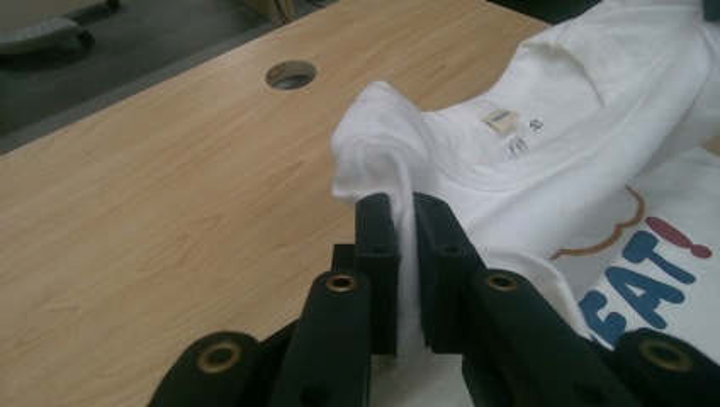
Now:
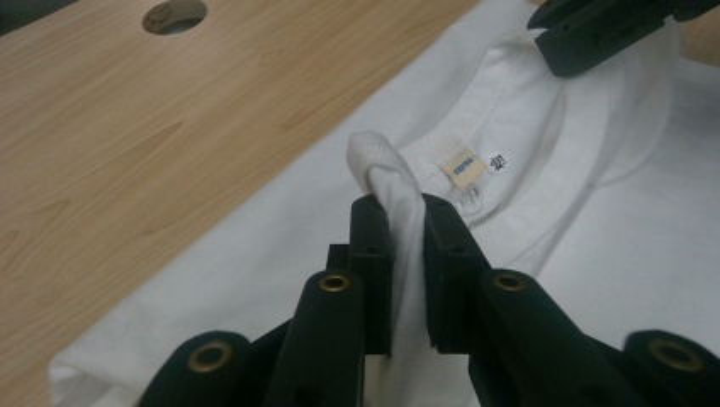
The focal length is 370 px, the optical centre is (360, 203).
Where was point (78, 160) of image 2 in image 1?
[226, 184]
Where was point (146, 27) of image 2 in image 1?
[268, 82]
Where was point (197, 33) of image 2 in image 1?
[310, 90]
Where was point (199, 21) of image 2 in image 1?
[310, 80]
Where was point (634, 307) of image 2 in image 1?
hidden
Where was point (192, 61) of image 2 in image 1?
[307, 113]
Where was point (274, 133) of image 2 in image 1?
hidden
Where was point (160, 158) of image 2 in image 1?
[288, 188]
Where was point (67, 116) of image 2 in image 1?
[214, 149]
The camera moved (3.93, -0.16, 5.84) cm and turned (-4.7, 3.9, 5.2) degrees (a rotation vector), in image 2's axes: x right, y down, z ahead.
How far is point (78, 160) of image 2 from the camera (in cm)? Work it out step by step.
Match in image 1: (226, 184)
Lens distortion: small
Corrected for the turn = (226, 184) rotated by (4.7, -3.9, -5.2) degrees = (193, 166)
Disparity in x = 193 - 78 = 115 px
Pixels from centre = 193 - 360 = -167 px
Depth = (focal length * move right - pixels from centre * move ahead) / disparity = (370 * 3.93 - (-167) * 5.84) / 115 = (1454.1 - (-975.28)) / 115 = 2429.38 / 115 = 21.1 cm
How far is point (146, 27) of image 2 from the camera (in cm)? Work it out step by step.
Match in image 1: (268, 82)
Lens distortion: small
Corrected for the turn = (268, 82) rotated by (4.7, -3.9, -5.2) degrees = (225, 55)
Disparity in x = 225 - 146 = 79 px
Pixels from centre = 225 - 360 = -135 px
Depth = (focal length * move right - pixels from centre * move ahead) / disparity = (370 * 3.93 - (-135) * 5.84) / 79 = (1454.1 - (-788.4)) / 79 = 2242.5 / 79 = 28.4 cm
